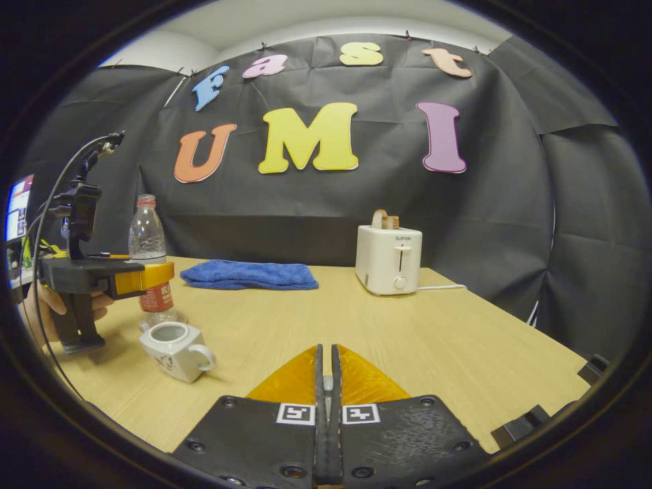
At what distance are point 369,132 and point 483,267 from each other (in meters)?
0.670

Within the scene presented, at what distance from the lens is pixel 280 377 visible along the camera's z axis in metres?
0.090

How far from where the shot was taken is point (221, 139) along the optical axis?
2.627 ft

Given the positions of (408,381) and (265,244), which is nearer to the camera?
(408,381)

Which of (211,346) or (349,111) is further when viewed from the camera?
(349,111)

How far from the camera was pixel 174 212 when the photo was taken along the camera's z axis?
80.6 cm

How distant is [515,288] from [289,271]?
0.770 m

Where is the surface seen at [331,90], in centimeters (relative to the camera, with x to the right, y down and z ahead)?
(1.9, -72.9, 69.4)

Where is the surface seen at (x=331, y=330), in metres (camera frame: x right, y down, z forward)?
(0.008, 0.159, 0.332)

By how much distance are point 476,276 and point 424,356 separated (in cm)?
55.1

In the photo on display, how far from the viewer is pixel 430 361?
0.730 feet

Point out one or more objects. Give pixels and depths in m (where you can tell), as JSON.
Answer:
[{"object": "white toaster", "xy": [389, 257], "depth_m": 0.475}, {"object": "wooden table", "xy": [450, 340], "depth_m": 0.269}, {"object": "screen", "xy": [19, 206]}, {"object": "folded blue cloth", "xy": [249, 275], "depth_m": 0.538}, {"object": "white teapot", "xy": [174, 350], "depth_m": 0.143}]

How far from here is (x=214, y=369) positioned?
197mm

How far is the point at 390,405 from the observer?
0.060m

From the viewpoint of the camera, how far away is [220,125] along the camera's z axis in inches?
31.66

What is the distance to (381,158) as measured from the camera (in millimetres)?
672

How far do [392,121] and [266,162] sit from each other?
504 mm

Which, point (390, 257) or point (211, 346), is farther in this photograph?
point (390, 257)
